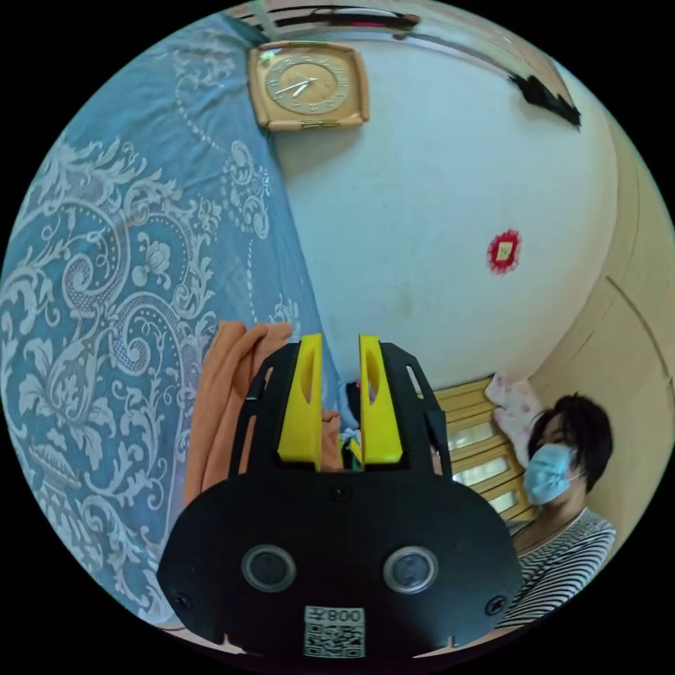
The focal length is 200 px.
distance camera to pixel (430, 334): 1.495 meters.
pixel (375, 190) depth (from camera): 0.732 meters.
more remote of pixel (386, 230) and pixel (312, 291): Pixel (312, 291).
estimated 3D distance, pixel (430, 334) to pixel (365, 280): 0.764 meters.
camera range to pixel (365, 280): 1.097 meters.
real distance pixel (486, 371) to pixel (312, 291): 2.331 meters.
